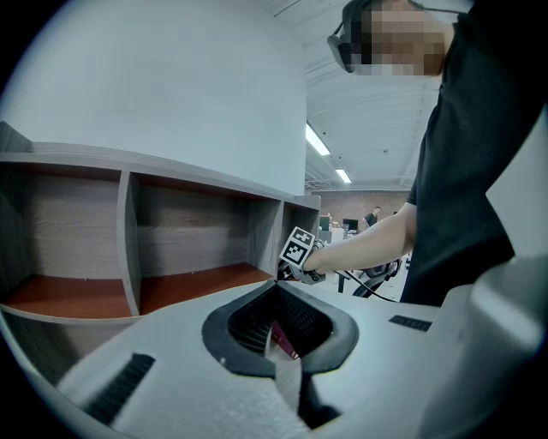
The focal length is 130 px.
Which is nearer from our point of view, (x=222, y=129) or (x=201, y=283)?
(x=201, y=283)

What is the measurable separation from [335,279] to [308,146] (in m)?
2.818

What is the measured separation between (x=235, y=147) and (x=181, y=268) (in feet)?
1.219

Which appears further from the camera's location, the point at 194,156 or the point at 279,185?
the point at 279,185

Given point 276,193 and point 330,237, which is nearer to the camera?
point 276,193

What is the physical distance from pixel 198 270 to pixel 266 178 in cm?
37.3

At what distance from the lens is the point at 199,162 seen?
11.03 inches

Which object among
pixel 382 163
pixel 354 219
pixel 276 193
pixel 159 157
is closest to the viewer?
pixel 159 157

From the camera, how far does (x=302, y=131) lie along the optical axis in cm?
64.9

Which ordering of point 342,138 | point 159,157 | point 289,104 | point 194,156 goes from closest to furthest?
point 159,157 < point 194,156 < point 289,104 < point 342,138

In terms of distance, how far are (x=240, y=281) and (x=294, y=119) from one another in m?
0.755

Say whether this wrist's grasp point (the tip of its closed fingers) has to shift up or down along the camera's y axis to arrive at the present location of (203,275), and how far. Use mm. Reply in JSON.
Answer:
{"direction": "down", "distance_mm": 89}

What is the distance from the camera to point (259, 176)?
43.8 cm

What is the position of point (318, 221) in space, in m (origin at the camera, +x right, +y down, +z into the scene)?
(0.182, 0.012, 0.523)

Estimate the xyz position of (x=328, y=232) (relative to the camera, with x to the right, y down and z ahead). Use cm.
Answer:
(105.3, 27.4, 241.3)

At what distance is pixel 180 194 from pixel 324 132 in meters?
2.738

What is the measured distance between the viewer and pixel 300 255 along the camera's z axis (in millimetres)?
319

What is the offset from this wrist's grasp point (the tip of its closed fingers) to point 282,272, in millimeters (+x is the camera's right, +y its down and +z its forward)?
(17, 105, 255)

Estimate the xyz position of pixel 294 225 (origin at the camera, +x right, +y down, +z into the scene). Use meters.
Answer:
(0.095, 0.029, 0.596)

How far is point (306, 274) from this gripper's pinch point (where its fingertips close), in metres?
0.260

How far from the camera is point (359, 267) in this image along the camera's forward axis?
290mm

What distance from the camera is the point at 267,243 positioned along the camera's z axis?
1.154 ft

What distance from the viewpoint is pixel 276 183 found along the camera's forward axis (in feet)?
1.656

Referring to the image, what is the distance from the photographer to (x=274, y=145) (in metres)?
0.481

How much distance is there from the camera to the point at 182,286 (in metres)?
0.220

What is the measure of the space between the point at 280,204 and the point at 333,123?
7.999 feet

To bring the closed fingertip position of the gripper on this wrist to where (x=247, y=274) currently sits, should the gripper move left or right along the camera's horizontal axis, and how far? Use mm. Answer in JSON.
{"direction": "left", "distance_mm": 80}
